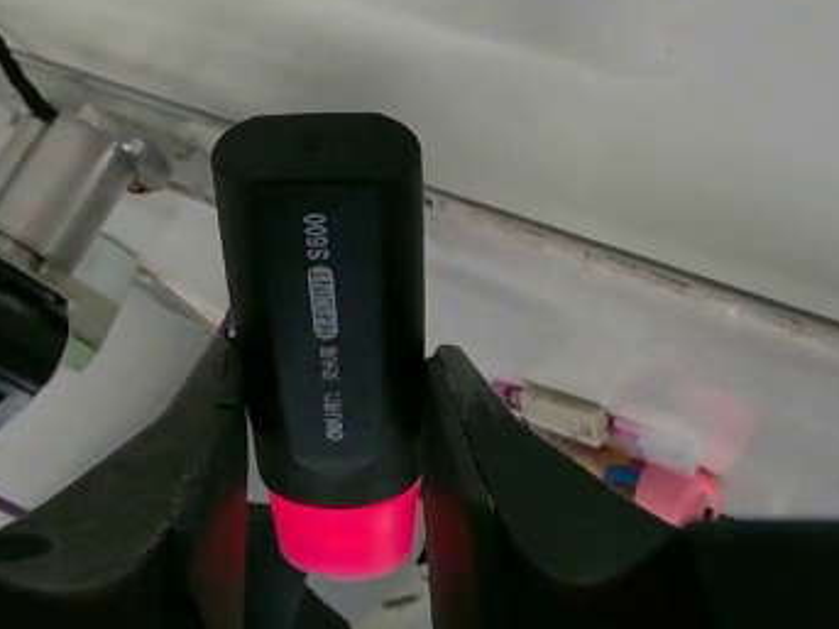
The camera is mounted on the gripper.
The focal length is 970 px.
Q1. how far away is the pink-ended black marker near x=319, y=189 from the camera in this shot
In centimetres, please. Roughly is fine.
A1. 11 cm

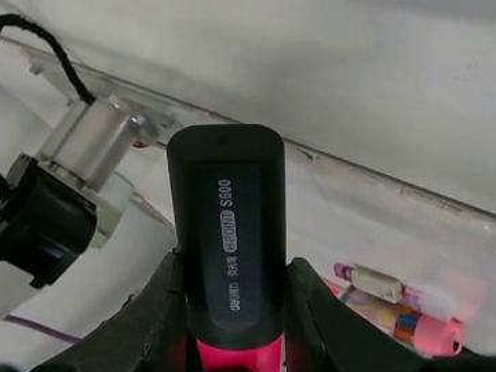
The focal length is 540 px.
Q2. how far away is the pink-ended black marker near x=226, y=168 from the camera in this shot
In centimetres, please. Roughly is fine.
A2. 11 cm

